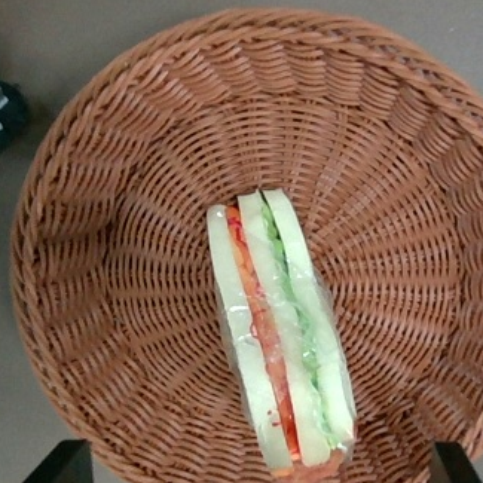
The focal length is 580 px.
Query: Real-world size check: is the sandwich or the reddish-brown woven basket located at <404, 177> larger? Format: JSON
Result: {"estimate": "reddish-brown woven basket"}
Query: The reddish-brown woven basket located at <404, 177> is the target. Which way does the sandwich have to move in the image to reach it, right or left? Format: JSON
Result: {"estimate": "right"}
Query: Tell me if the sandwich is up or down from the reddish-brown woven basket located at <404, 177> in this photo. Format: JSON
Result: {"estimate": "down"}
